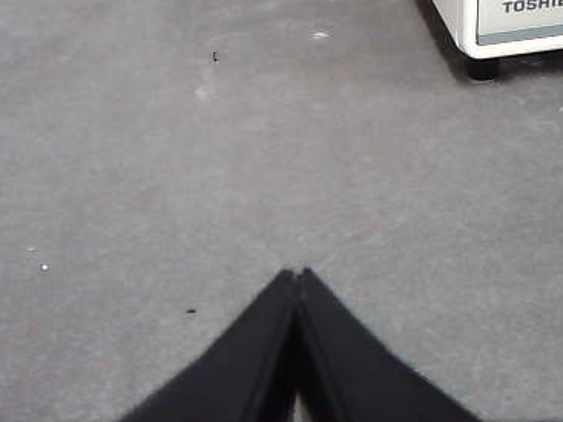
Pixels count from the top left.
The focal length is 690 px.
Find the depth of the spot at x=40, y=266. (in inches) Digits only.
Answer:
12.8
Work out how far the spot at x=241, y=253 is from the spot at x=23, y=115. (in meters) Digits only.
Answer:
0.209
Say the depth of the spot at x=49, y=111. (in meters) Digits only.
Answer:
0.445
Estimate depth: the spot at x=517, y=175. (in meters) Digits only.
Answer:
0.334
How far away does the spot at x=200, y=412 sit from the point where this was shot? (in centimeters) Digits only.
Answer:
8.4
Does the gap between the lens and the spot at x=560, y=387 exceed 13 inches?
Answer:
no
